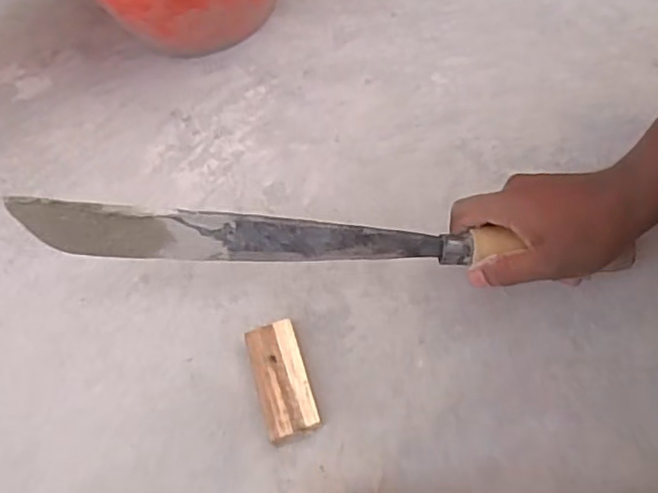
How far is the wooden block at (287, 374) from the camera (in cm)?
46.5
